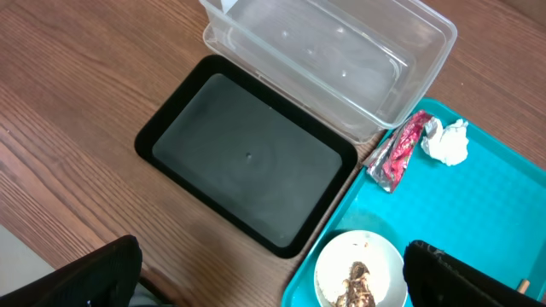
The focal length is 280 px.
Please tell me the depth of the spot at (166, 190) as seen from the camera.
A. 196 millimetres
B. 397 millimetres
B.
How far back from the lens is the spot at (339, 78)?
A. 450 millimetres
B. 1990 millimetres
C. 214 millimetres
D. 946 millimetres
A.
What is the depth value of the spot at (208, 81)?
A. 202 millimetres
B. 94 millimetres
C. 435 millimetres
C.
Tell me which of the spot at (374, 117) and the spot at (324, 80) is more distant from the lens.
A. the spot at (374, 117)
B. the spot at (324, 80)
B.
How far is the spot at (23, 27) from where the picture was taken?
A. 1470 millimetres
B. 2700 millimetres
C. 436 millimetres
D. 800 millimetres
C.
